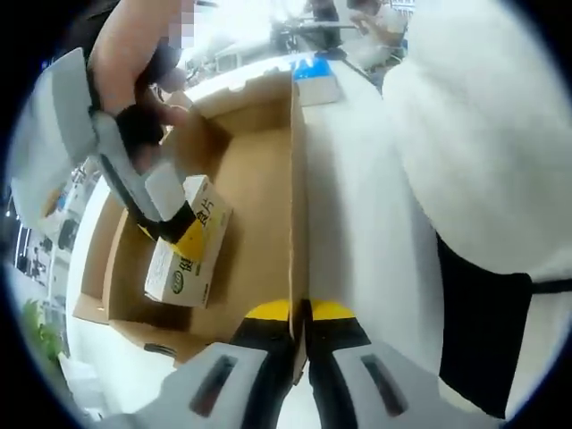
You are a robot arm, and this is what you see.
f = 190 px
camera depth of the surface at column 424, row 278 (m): 0.136
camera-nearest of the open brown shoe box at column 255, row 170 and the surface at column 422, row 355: surface at column 422, row 355
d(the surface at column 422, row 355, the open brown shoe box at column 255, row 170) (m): 0.270
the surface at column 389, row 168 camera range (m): 0.196
